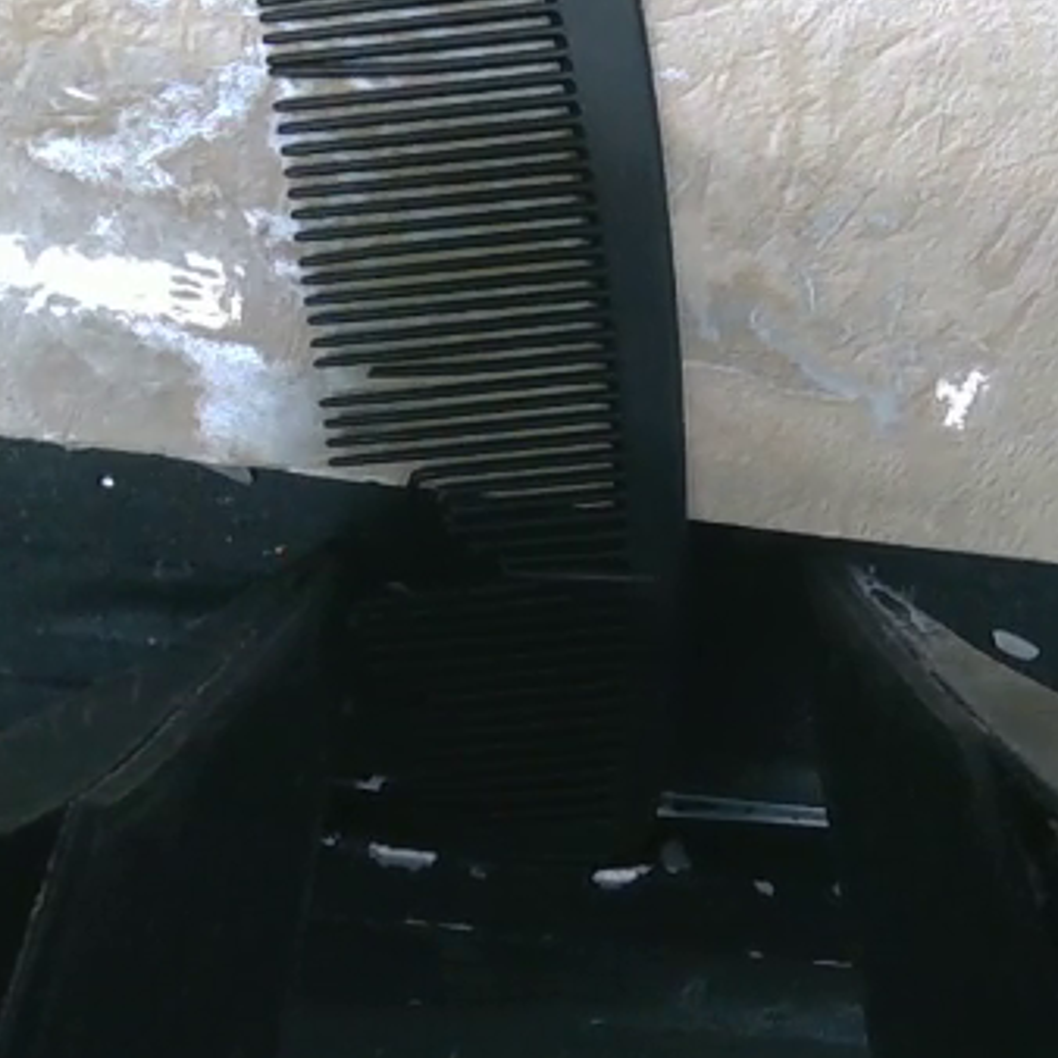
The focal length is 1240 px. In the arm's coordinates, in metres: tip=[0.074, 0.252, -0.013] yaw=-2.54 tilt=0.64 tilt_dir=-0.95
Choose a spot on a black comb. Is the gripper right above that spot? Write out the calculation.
Black comb: at (471, 123)
Where the gripper would land: (577, 589)
Gap right in the picture: about -0.010 m
Gap up in the picture: about 0.055 m
Picture right, in the arm's axes = (cos(yaw), sin(yaw)) = (cos(-2.54), sin(-2.54)) = (-0.824, -0.566)
Picture up, in the arm's axes = (-sin(yaw), cos(yaw)) = (0.566, -0.824)
Move = gap right * picture right + gap up * picture up = -0.010 * (-0.824, -0.566) + 0.055 * (0.566, -0.824) = (0.039, -0.040) m
New position = tip + move = (0.074, 0.252) + (0.039, -0.040) = (0.113, 0.212) m
Length of the move = sqrt(0.039^2 + (-0.040)^2) = 0.056 m
Lined up (within 0.02 m)? 0.056 >= 0.02, so no
